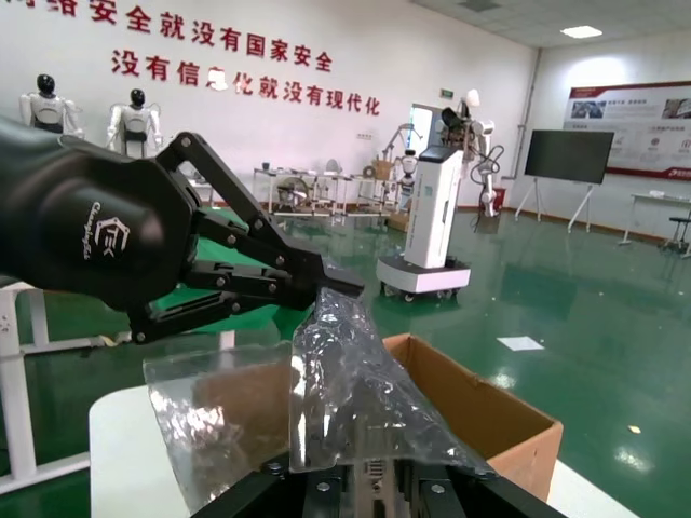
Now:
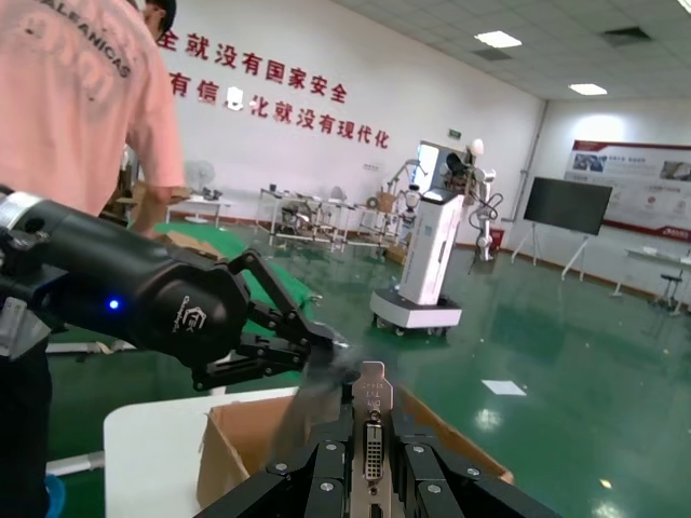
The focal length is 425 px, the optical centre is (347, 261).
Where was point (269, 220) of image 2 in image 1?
[266, 200]
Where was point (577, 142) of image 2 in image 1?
[573, 90]
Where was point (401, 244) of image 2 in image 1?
[402, 212]
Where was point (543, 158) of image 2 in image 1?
[540, 109]
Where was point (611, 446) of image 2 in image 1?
[635, 392]
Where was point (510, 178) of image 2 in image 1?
[507, 134]
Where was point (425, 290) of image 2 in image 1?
[432, 253]
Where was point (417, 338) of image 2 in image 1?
[427, 302]
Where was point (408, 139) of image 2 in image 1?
[400, 104]
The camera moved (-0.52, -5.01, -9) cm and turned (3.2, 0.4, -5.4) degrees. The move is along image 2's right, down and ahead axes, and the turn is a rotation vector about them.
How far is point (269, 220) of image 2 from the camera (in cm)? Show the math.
Same point in image 1: (266, 200)
Lens distortion: small
Corrected for the turn = (266, 200) rotated by (-3.2, -0.4, 5.4) degrees = (268, 217)
Parallax in y = 217 − 220 = -3 px, too small to triangulate
Depth ≈ 656.3 cm
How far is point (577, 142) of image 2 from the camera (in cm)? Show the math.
Same point in image 1: (573, 90)
Lens distortion: small
Corrected for the turn = (573, 90) rotated by (-3.2, -0.4, 5.4) degrees = (579, 139)
Parallax in y = 139 − 142 = -3 px, too small to triangulate
Depth ≈ 703.4 cm
